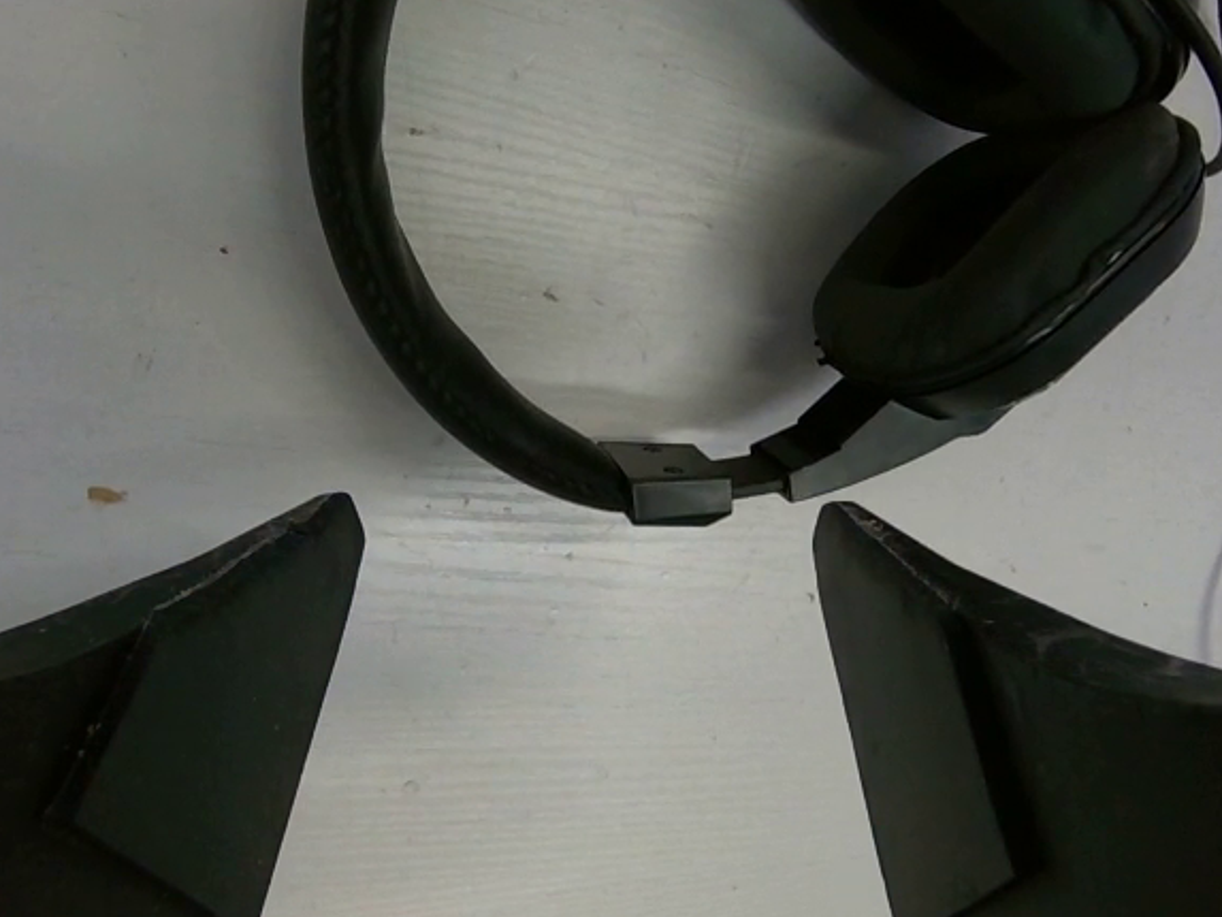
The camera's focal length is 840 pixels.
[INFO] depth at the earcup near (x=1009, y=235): 0.166 meters
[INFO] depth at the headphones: 0.156 meters
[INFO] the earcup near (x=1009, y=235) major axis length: 0.081 meters
